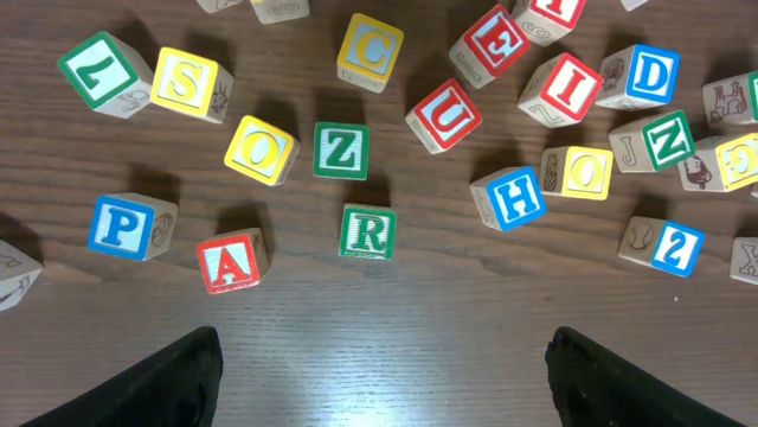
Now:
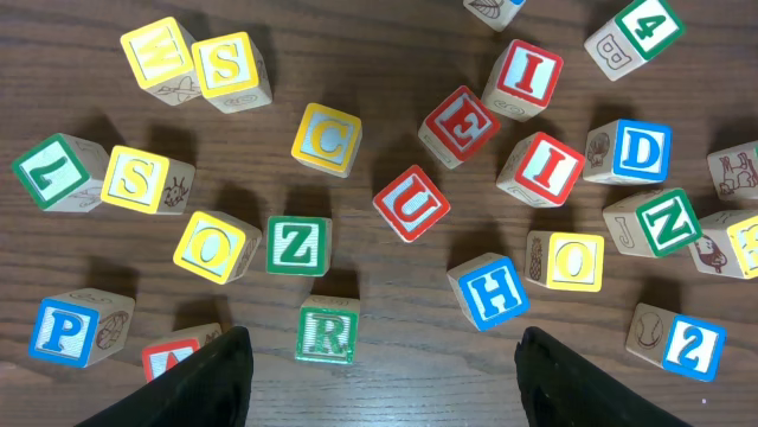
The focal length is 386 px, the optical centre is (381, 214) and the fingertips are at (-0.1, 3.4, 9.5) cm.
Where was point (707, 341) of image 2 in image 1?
[689, 243]
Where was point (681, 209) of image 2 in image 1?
[680, 129]
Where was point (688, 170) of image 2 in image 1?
[685, 99]
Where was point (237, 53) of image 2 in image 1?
out of view
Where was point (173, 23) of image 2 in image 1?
out of view
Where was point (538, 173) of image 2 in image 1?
[561, 92]
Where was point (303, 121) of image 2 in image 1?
[349, 31]
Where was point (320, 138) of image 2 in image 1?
[365, 48]
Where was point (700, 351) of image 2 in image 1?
[682, 252]
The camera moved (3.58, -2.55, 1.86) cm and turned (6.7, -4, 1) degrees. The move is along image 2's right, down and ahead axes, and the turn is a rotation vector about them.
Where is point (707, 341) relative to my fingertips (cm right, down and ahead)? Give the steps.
In image 1: (689, 243)
Lens distortion: small
Corrected for the turn = (689, 243) rotated by (-6.7, 4, -1) degrees = (742, 286)
Shift in y = 286 - 341 = -55 px
Pixels from centre = 286 - 214 = 72 px
Depth = (focal length * move down - pixels from centre * move ahead) / shift = (386 * (-2.55) - 72 * 1.86) / (-55) = (-984.3 - 133.92) / (-55) = -1118.22 / (-55) = 20.3 cm
Right of the camera ≈ 17.4 cm
Down from the camera ≈ 6.8 cm
From the fingertips = (right, down, depth) - fingertips = (17.4, 6.8, 20.3) - (-0.1, 3.4, 9.5) = (17.5, 3.4, 10.8) cm
Between the fingers? no
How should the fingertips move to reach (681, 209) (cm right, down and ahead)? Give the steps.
In image 1: (680, 129)
Lens distortion: small
Corrected for the turn = (680, 129) rotated by (-6.7, 4, -1) degrees = (718, 166)
Shift in y = 166 - 209 = -43 px
Pixels from centre = 166 - 214 = -48 px
Depth = (focal length * move down - pixels from centre * move ahead) / shift = (386 * (-2.55) - (-48) * 1.86) / (-43) = (-984.3 - (-89.28)) / (-43) = -895.02 / (-43) = 20.8 cm
Right of the camera ≈ 16.4 cm
Down from the camera ≈ -0.3 cm
From the fingertips = (right, down, depth) - fingertips = (16.4, -0.3, 20.8) - (-0.1, 3.4, 9.5) = (16.5, -3.7, 11.3) cm
Between the fingers? no
